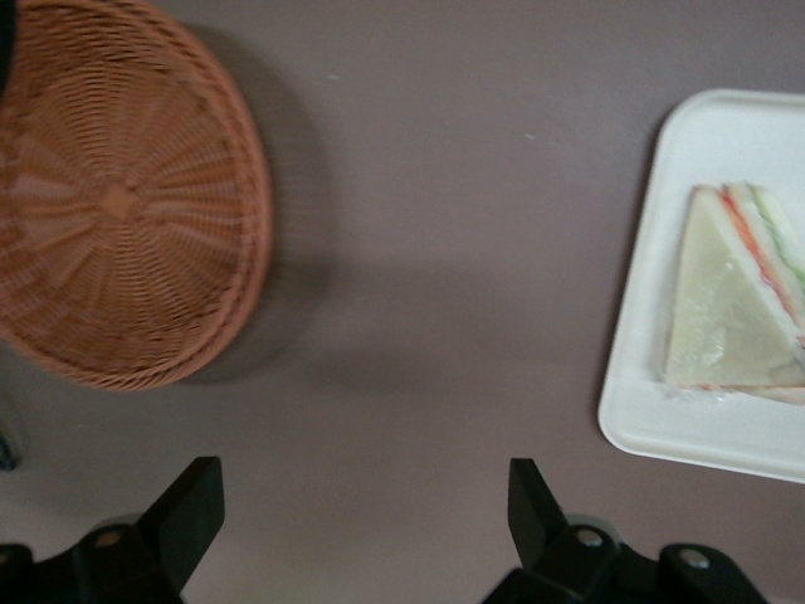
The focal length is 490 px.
[INFO] wrist image vertical delta from the gripper's centerline to the basket at (121,201): 9.9 cm up
[INFO] the basket at (121,201) side-to-side offset relative to the gripper: 21.9 cm left
[INFO] approach-axis distance from the jaw tips to the basket at (121,201): 25.4 cm
